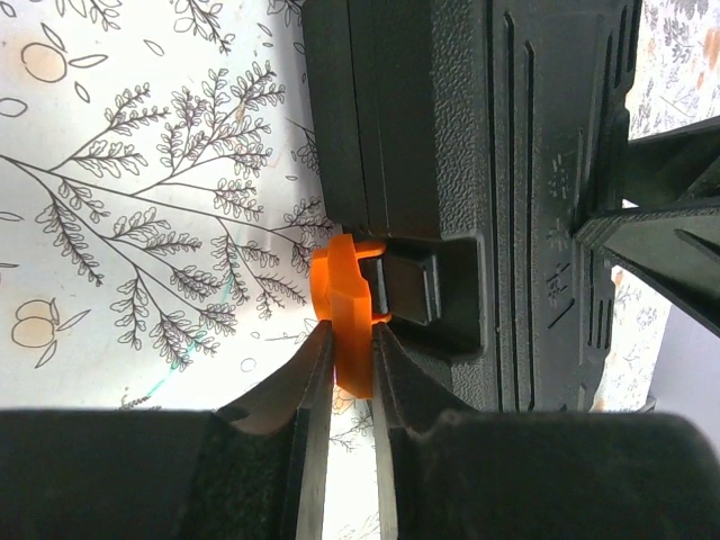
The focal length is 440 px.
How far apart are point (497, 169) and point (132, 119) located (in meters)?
0.107

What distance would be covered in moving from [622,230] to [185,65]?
17.0 cm

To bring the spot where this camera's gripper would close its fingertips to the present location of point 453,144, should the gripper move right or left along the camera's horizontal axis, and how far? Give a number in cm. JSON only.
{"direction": "right", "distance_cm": 2.9}

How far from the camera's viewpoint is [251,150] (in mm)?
148

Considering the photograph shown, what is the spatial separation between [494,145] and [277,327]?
10.2cm

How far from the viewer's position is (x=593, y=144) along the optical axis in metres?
0.176

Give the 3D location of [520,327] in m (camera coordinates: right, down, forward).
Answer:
(0.060, 0.020, 0.166)

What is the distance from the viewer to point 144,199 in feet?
0.422

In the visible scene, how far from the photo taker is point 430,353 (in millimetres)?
154

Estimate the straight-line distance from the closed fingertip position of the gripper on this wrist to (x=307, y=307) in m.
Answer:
0.036

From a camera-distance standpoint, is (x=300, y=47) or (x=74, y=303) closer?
(x=74, y=303)

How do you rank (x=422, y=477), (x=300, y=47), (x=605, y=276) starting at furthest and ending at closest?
1. (x=605, y=276)
2. (x=300, y=47)
3. (x=422, y=477)

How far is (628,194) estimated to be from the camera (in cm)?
22.9

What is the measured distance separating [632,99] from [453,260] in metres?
0.339

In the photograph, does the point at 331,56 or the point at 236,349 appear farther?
the point at 236,349

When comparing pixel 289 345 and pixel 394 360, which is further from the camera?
pixel 289 345

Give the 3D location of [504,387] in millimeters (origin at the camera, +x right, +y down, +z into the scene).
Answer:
(55, 43, 168)

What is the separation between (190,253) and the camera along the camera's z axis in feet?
0.464

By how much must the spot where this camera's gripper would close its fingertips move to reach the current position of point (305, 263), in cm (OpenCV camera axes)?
(-1.9, -2.3, 2.4)

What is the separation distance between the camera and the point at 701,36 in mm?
462

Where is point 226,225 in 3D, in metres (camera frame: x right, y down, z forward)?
(-0.046, -0.017, 0.148)

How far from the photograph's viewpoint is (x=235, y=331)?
0.159m

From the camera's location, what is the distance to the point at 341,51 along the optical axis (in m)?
0.128

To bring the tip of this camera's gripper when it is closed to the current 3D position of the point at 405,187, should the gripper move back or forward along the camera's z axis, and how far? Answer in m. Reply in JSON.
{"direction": "back", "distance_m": 0.018}

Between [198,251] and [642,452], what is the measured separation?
0.135 metres

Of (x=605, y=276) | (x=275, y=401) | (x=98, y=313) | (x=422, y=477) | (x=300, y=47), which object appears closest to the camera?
(x=422, y=477)

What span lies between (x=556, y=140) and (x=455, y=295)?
0.068m
